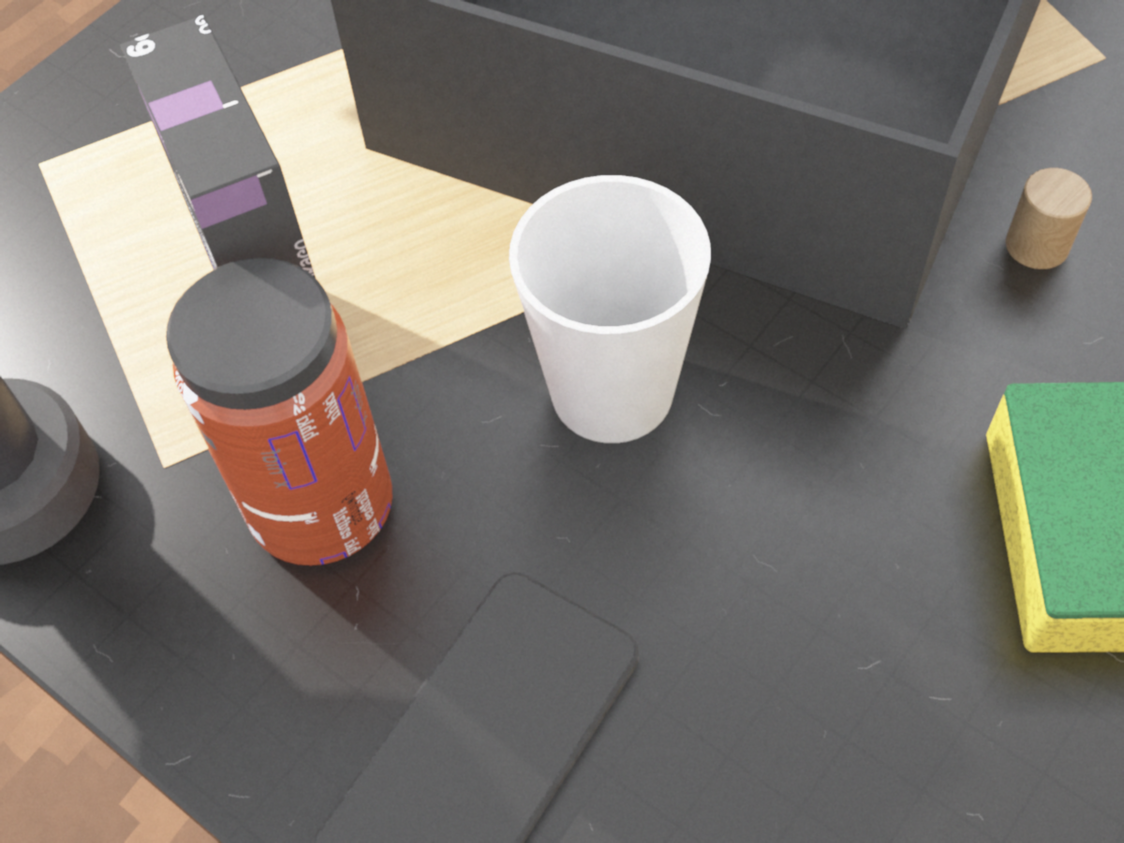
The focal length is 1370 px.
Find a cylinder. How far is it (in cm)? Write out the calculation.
Location: (1048, 217)
Edges: (1026, 265), (1067, 171)
Apparent span = sqrt((1067 - 1026)^2 + (265 - 171)^2) = 103 px
Real span: about 4.9 cm
Distance from the camera = focal length * real span / apparent span = 1370 * 4.9 / 103 = 65.2 cm
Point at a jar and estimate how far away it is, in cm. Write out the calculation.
Location: (281, 407)
Edges: (209, 448), (358, 373)
Apparent span = sqrt((358 - 209)^2 + (448 - 373)^2) = 167 px
Real span: about 6.4 cm
Distance from the camera = focal length * real span / apparent span = 1370 * 6.4 / 167 = 52.5 cm
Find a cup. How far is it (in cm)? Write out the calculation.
Location: (611, 280)
Edges: (563, 422), (631, 177)
Apparent span = sqrt((631 - 563)^2 + (422 - 177)^2) = 254 px
Real span: about 11.8 cm
Distance from the camera = focal length * real span / apparent span = 1370 * 11.8 / 254 = 63.6 cm
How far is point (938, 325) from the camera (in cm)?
66.3
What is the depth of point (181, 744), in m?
0.57
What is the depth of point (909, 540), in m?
0.60
